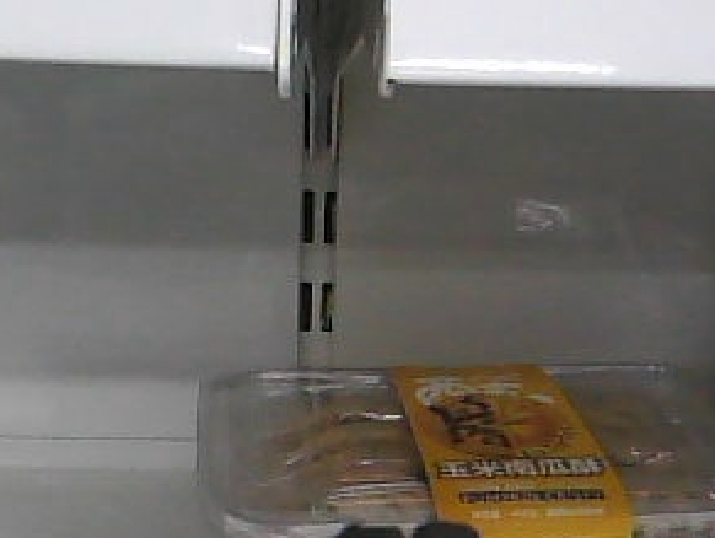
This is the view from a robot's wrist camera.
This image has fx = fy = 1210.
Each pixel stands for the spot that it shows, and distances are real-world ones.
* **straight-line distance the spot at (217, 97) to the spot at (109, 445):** 20.1 centimeters
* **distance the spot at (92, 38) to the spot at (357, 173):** 37.7 centimeters
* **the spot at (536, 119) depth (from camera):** 60.7 centimeters
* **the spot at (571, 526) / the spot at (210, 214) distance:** 27.2 centimeters
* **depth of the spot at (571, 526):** 43.3 centimeters
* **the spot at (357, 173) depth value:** 61.5 centimeters
